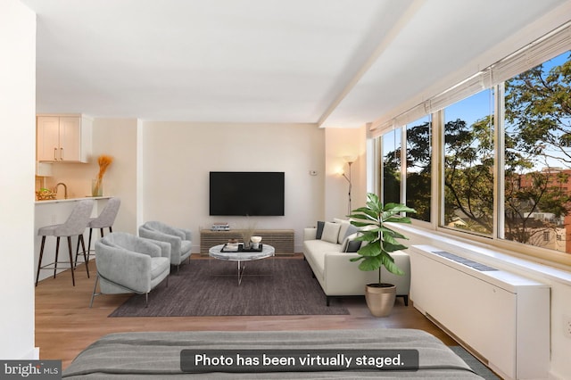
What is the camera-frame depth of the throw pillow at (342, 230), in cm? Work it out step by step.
Edge pixels: (337, 218), (340, 244)
Physical span parallel to the image plane ≈ 38.9 cm
Span in pixels = √((340 - 337)² + (244 - 218)²) = 26 px
Focal length ≈ 380 px
Distance = focal length × physical span / span in pixels = 380 × 38.9 / 26 = 568.5 cm
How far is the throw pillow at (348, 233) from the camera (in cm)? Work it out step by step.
Edge pixels: (338, 240), (357, 228)
Physical span parallel to the image plane ≈ 31.9 cm
Span in pixels = √((357 - 338)² + (240 - 228)²) = 22 px
Distance = focal length × physical span / span in pixels = 380 × 31.9 / 22 = 551.0 cm
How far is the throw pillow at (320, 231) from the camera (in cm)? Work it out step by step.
Edge pixels: (321, 220), (317, 239)
Physical span parallel to the image plane ≈ 32.4 cm
Span in pixels = √((321 - 317)² + (239 - 220)²) = 19 px
Distance = focal length × physical span / span in pixels = 380 × 32.4 / 19 = 648.0 cm
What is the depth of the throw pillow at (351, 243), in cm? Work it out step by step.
Edge pixels: (353, 233), (353, 253)
Physical span parallel to the image plane ≈ 22.4 cm
Span in pixels = 253 - 233 = 20 px
Distance = focal length × physical span / span in pixels = 380 × 22.4 / 20 = 425.6 cm
